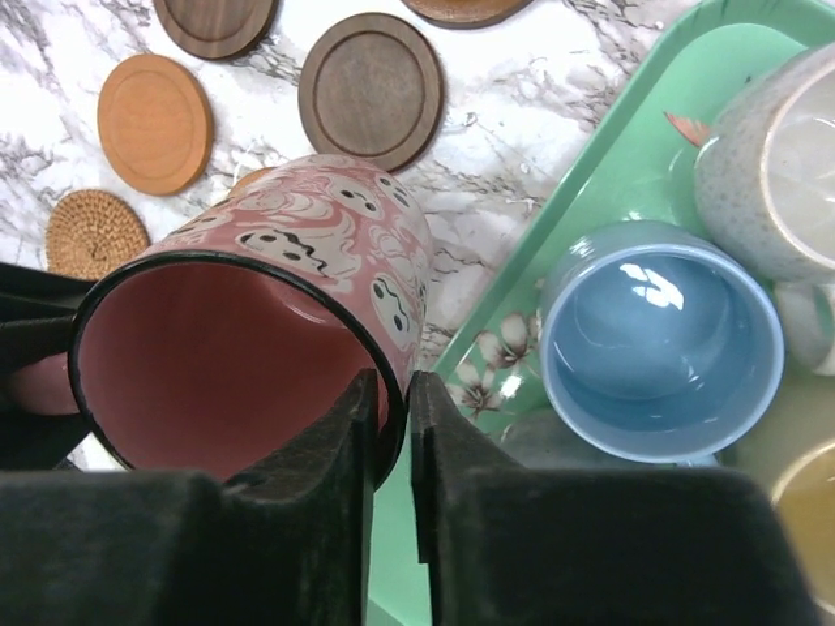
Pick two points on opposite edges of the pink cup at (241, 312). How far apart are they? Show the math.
True span ≈ 8.2 cm
Opposite edges: (90, 292), (420, 336)
Span in pixels = √((420 − 90)² + (336 − 292)²) = 333 px
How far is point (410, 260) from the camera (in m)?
0.16
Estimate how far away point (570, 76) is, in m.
0.27
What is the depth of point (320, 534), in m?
0.07
